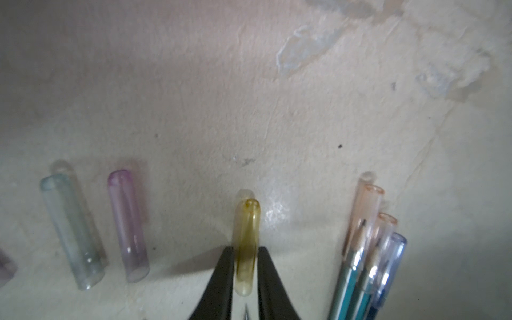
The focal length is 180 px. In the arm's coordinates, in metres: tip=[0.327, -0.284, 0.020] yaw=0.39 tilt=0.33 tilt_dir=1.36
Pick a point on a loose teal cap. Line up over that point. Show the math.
Loose teal cap: pixel (71, 232)
Where the gripper would land: (247, 256)
Gap right in the picture ≈ -0.079 m
Gap up in the picture ≈ 0.022 m
Picture right, in the arm's axes = (cos(yaw), sin(yaw)) = (cos(0.39), sin(0.39)) = (0.925, 0.380)
Picture up, in the arm's axes = (-sin(yaw), cos(yaw)) = (-0.380, 0.925)
Move = gap right × picture right + gap up × picture up = -0.079 × (0.925, 0.380) + 0.022 × (-0.380, 0.925) = (-0.081, -0.010) m
Target = tip + move = (0.327, -0.284) + (-0.081, -0.010) = (0.246, -0.294) m
Length of the move = √((-0.081)² + (-0.010)²) = 0.082 m
Already lined up (within 0.02 m)? 0.082 ≥ 0.02, so no
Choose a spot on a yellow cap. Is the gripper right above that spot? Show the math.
Yellow cap: pixel (246, 221)
Where the gripper would land: (247, 256)
Gap right in the picture ≈ -0.001 m
Gap up in the picture ≈ 0.021 m
Picture right, in the arm's axes = (cos(yaw), sin(yaw)) = (cos(0.39), sin(0.39)) = (0.925, 0.380)
Picture up, in the arm's axes = (-sin(yaw), cos(yaw)) = (-0.380, 0.925)
Move = gap right × picture right + gap up × picture up = -0.001 × (0.925, 0.380) + 0.021 × (-0.380, 0.925) = (-0.009, 0.019) m
Target = tip + move = (0.327, -0.284) + (-0.009, 0.019) = (0.318, -0.265) m
Length of the move = √((-0.009)² + 0.019²) = 0.021 m
Lined up (within 0.02 m)? 0.021 ≥ 0.02, so no
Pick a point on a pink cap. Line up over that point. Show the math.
Pink cap: pixel (128, 224)
Where the gripper would land: (247, 256)
Gap right in the picture ≈ -0.053 m
Gap up in the picture ≈ 0.025 m
Picture right, in the arm's axes = (cos(yaw), sin(yaw)) = (cos(0.39), sin(0.39)) = (0.925, 0.380)
Picture up, in the arm's axes = (-sin(yaw), cos(yaw)) = (-0.380, 0.925)
Move = gap right × picture right + gap up × picture up = -0.053 × (0.925, 0.380) + 0.025 × (-0.380, 0.925) = (-0.059, 0.003) m
Target = tip + move = (0.327, -0.284) + (-0.059, 0.003) = (0.268, -0.281) m
Length of the move = √((-0.059)² + 0.003²) = 0.059 m
Already lined up (within 0.02 m)? 0.059 ≥ 0.02, so no
